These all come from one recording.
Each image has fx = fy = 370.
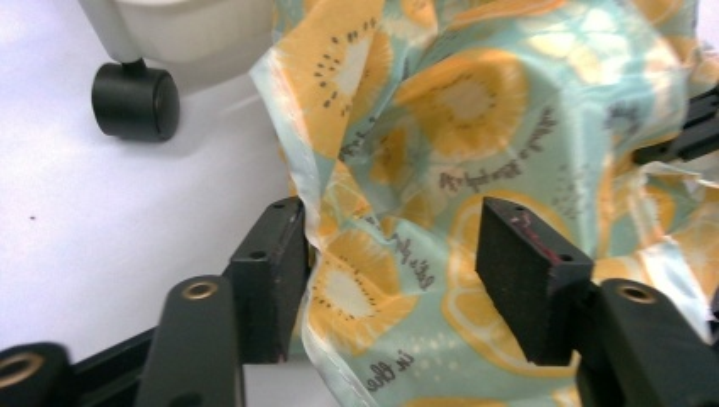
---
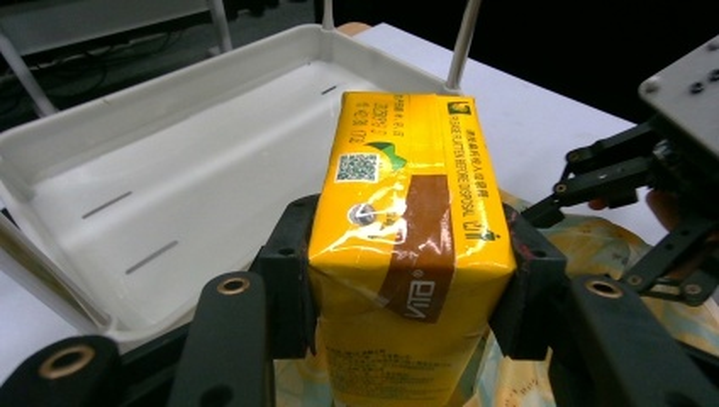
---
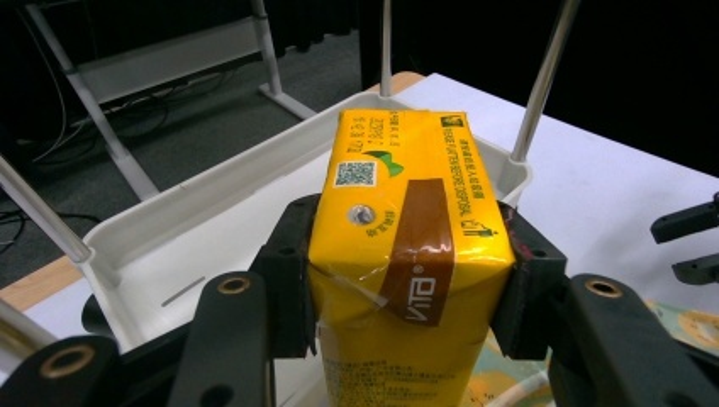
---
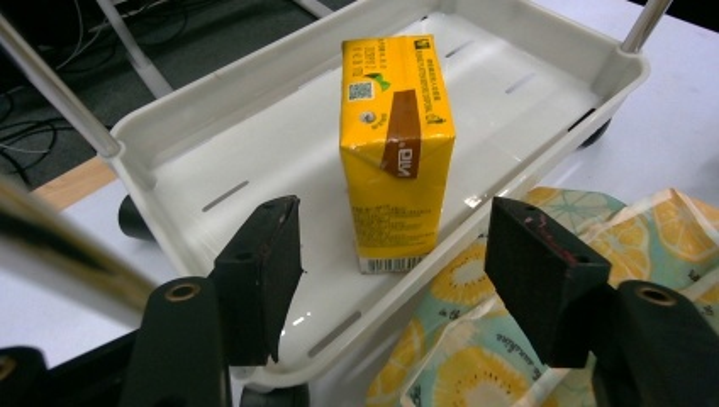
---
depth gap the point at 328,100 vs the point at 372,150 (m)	0.165
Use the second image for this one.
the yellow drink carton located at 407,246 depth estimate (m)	0.074
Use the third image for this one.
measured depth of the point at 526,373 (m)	0.217
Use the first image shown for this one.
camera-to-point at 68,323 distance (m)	0.156
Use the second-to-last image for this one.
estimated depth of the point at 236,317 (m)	0.060
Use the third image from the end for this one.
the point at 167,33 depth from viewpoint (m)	1.863
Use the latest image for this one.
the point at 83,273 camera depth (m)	0.068
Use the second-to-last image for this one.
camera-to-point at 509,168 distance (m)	0.326
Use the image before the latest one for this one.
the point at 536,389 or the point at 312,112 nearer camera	point at 536,389
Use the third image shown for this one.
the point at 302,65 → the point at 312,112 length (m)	0.563
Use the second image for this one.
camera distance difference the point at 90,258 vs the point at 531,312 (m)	0.164
